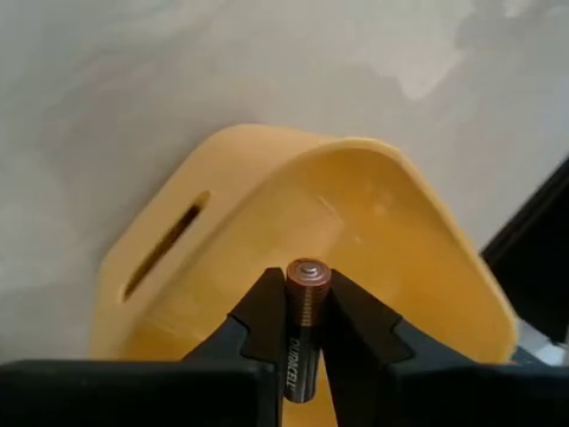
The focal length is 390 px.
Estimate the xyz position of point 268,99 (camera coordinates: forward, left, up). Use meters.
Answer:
(0.141, 0.006, 0.042)

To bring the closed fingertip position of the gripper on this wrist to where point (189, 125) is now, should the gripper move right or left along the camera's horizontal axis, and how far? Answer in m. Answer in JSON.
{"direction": "left", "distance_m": 0.034}

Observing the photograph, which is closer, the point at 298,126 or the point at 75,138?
the point at 75,138

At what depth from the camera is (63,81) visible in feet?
0.351

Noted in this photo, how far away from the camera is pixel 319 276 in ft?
0.294

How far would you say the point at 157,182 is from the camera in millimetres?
133

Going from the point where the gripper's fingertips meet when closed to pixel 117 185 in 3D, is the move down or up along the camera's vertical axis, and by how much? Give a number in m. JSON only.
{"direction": "up", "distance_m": 0.030}

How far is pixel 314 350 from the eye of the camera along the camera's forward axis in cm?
8.9

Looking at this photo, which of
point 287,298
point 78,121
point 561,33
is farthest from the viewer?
point 561,33

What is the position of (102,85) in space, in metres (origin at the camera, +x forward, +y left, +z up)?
(0.113, 0.055, 0.039)

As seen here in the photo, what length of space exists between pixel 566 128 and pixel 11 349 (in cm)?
30.1

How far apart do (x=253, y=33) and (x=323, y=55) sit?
29 mm

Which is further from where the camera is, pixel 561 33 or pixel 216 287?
pixel 561 33

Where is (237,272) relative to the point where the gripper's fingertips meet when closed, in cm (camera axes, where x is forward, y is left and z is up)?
(5.1, 2.1, -0.4)

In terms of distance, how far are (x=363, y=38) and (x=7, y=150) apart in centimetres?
12.8

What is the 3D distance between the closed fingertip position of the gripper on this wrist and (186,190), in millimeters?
42

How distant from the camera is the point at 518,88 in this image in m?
0.203

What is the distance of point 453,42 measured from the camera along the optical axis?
0.559 ft

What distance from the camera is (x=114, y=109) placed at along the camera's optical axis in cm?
11.7

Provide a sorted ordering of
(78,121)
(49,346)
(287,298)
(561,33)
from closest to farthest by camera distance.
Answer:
(287,298), (78,121), (49,346), (561,33)

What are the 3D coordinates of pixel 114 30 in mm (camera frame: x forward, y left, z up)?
(108, 50, 53)

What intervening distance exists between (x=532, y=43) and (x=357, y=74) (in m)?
0.102

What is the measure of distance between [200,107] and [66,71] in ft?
0.137

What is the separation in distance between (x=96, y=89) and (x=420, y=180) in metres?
0.096

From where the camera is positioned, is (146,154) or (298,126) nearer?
(146,154)

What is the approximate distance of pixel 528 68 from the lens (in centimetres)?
20.0

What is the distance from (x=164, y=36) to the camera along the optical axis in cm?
11.5
